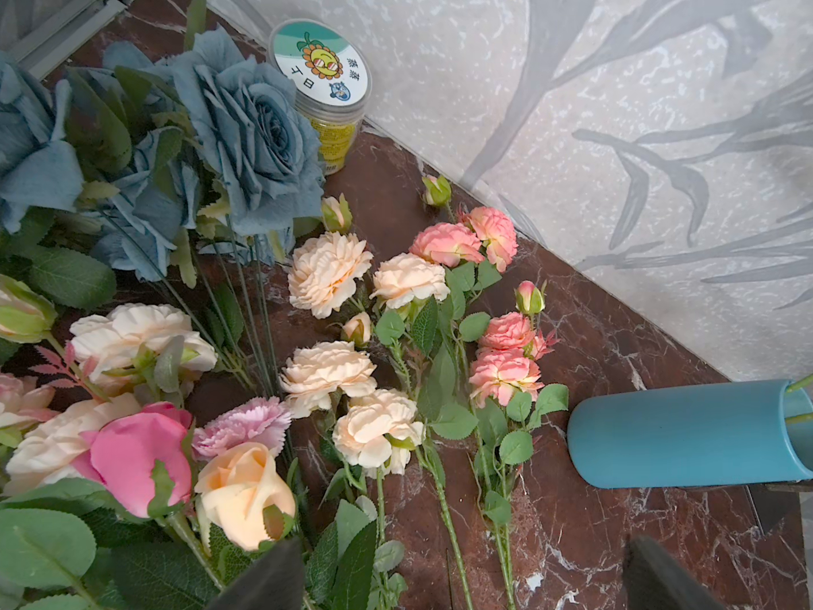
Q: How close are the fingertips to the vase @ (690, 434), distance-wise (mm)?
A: 314 millimeters.
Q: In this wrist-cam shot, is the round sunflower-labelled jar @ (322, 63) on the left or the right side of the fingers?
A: Left.
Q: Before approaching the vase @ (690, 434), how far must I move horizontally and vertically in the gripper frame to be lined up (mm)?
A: 198 millimeters to the right, then 133 millimeters down.
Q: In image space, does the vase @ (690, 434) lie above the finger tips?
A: Yes.
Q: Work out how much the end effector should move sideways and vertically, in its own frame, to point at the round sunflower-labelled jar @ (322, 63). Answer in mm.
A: 118 millimeters to the left, then 136 millimeters up.
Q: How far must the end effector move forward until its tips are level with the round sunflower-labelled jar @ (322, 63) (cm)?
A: 32.4 centimeters.
